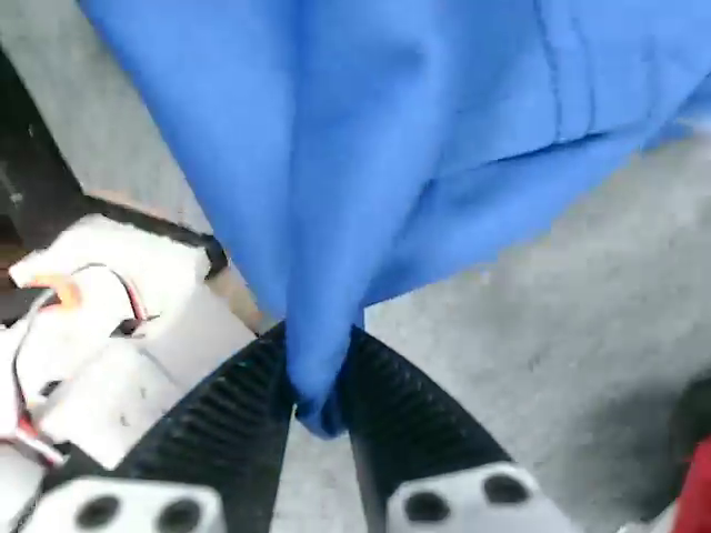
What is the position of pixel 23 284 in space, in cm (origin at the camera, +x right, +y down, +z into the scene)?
(-13.2, 1.0, 20.5)

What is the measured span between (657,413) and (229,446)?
0.210 m

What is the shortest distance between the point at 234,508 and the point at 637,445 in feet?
0.735

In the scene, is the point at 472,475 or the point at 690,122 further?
the point at 690,122

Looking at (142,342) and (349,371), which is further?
(142,342)

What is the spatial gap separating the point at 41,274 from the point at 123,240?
0.036 m

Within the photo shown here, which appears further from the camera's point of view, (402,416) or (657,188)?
(657,188)

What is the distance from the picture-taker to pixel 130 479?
7.9 cm

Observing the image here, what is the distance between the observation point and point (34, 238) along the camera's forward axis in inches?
7.92

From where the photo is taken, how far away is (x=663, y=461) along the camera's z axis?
9.38 inches

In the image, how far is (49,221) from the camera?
202mm

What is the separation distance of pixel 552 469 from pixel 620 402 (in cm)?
5.3

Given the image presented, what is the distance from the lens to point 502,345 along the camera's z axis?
217mm

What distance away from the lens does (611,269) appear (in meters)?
0.191

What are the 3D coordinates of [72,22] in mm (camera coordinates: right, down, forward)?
(-94, -81, 173)

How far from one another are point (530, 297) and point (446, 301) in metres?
0.033

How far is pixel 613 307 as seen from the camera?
19.9 cm

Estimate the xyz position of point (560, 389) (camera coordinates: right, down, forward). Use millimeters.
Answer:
(94, 58, 225)

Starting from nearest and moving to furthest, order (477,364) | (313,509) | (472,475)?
(472,475), (477,364), (313,509)

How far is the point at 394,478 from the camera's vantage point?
0.274 ft

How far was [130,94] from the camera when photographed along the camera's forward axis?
183 mm

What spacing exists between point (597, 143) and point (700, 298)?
0.089m

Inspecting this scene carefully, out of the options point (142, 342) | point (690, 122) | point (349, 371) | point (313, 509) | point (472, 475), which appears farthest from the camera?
point (313, 509)
